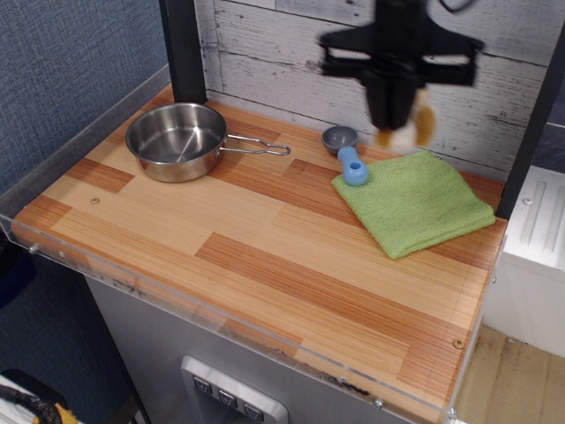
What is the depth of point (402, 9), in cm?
31.2
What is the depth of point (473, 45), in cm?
33.0
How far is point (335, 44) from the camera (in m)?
0.349
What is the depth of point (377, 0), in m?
0.312
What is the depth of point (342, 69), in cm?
36.7
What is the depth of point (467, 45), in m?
0.331
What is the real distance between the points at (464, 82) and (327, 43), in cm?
9.2
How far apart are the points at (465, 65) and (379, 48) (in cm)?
5.7
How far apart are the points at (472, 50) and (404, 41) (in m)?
0.042
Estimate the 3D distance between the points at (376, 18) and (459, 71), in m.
0.067
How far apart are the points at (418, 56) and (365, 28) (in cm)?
4.4
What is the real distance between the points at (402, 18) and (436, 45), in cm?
3.3
